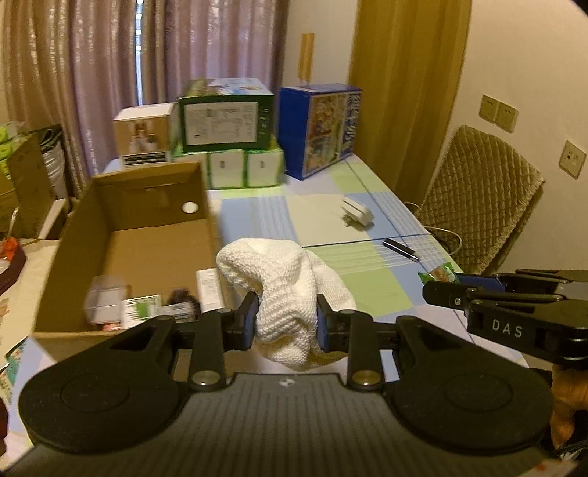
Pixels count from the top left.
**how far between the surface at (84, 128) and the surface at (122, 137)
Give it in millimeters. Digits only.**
1178

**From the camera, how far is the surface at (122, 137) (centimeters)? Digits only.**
52.1

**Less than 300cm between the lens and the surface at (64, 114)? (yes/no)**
yes

